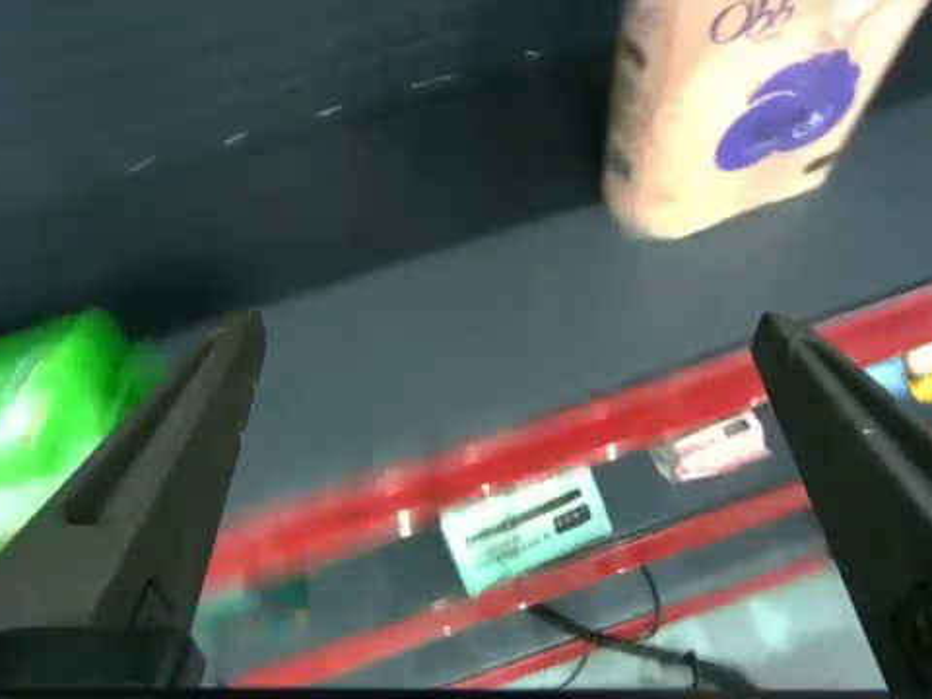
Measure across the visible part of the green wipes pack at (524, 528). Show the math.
Actual size ≈ 17.1 cm
Endpoints: (453, 555), (600, 500)
Size in the image = √((600 − 453)² + (555 − 500)²) = 157 px
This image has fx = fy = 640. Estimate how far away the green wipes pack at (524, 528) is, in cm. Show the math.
Depth = focal length × actual size / size in the image = 640 × 17.1 / 157 = 69.7 cm
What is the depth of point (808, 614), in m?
1.089
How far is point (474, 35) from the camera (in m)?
0.488
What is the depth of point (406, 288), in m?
0.422
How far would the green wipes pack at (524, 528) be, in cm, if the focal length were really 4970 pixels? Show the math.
Depth = focal length × actual size / size in the image = 4970 × 17.1 / 157 = 541.3 cm
